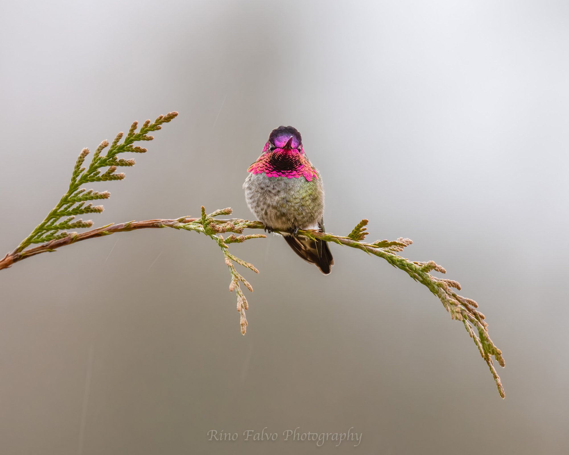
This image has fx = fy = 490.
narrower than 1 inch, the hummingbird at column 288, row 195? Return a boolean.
False
